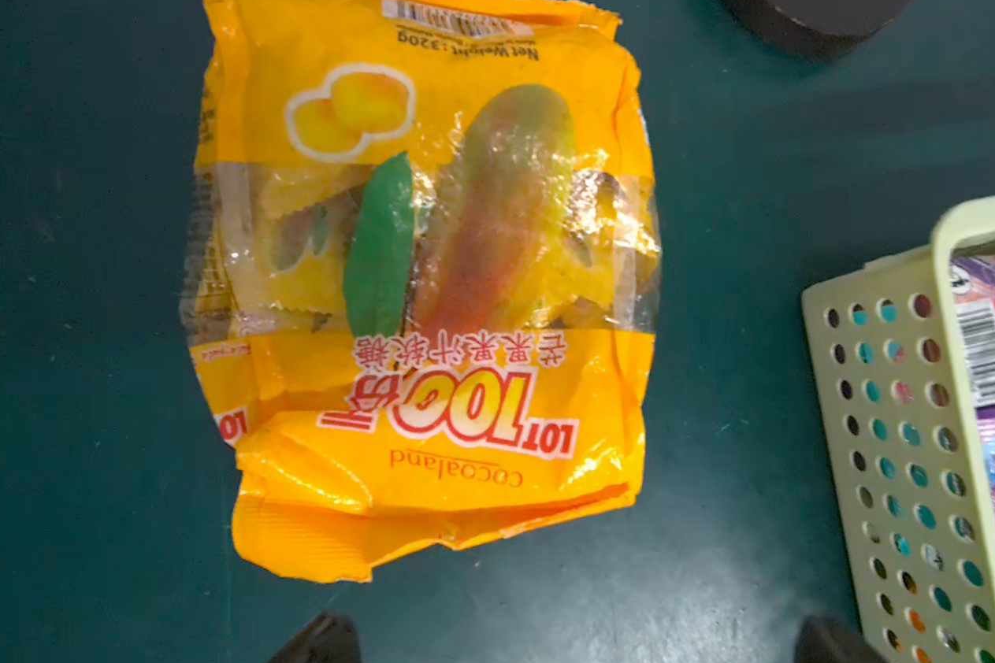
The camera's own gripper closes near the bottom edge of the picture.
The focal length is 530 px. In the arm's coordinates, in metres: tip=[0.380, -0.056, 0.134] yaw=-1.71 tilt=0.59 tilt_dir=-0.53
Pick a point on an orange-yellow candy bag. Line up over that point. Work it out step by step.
Orange-yellow candy bag: pixel (421, 295)
Spot straight below the gripper: (521, 539)
Gap right in the image ≈ -0.031 m
Gap up in the image ≈ 0.072 m
Image right, in the arm's axes = (cos(yaw), sin(yaw)) = (cos(-1.71), sin(-1.71)) = (-0.139, -0.990)
Image up, in the arm's axes = (-sin(yaw), cos(yaw)) = (0.990, -0.139)
Move = gap right * image right + gap up * image up = -0.031 * (-0.139, -0.990) + 0.072 * (0.990, -0.139) = (0.076, 0.021) m
Target = tip + move = (0.380, -0.056) + (0.076, 0.021) = (0.456, -0.035) m
Distance to move = sqrt(0.076^2 + 0.021^2) = 0.079 m
Already lined up (within 0.02 m)? 0.079 >= 0.02, so no
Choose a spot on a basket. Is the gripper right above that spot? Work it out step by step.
Basket: pixel (882, 331)
Spot straight below the gripper: (521, 539)
Gap right in the image ≈ 0.137 m
Gap up in the image ≈ 0.064 m
Image right, in the arm's axes = (cos(yaw), sin(yaw)) = (cos(-1.71), sin(-1.71)) = (-0.139, -0.990)
Image up, in the arm's axes = (-sin(yaw), cos(yaw)) = (0.990, -0.139)
Move = gap right * image right + gap up * image up = 0.137 * (-0.139, -0.990) + 0.064 * (0.990, -0.139) = (0.044, -0.145) m
Target = tip + move = (0.380, -0.056) + (0.044, -0.145) = (0.424, -0.201) m
Distance to move = sqrt(0.044^2 + (-0.145)^2) = 0.152 m
Lined up (within 0.02 m)? 0.152 >= 0.02, so no
